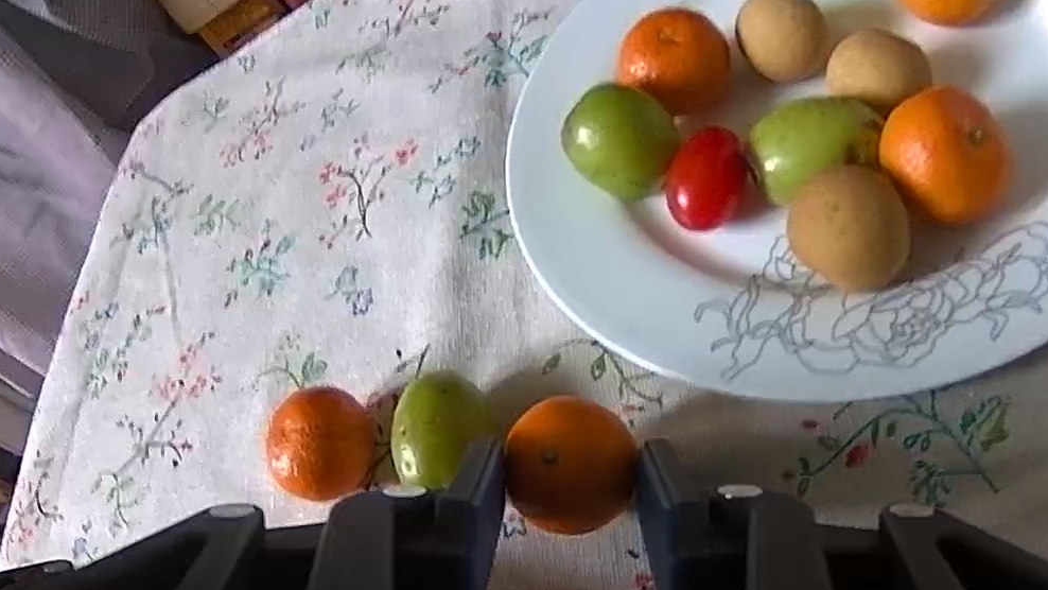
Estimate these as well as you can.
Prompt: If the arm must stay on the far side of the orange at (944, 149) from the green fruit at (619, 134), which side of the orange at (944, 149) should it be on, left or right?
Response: right

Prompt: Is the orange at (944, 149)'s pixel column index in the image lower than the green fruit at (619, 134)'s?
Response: no

